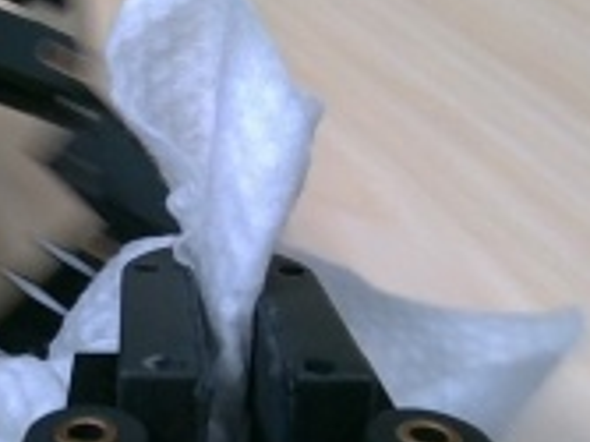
What's the camera depth reading for the spot at (468,167) in centimeters? Return JSON.
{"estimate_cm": 19.5}
Compute the depth of the spot at (146,415) in camera coordinates. (Unit: centimeters) Return JSON.
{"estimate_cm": 7.1}
Guess how far the spot at (263,401) is from the lens. (Unit: centimeters) Return JSON.
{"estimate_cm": 8.2}
From this vantage point, how far off is the spot at (189,104) in centimeters? Return JSON.
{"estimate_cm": 11.0}
Is the spot at (245,86) more remote from the camera than the spot at (506,114)? Return JSON.
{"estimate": false}
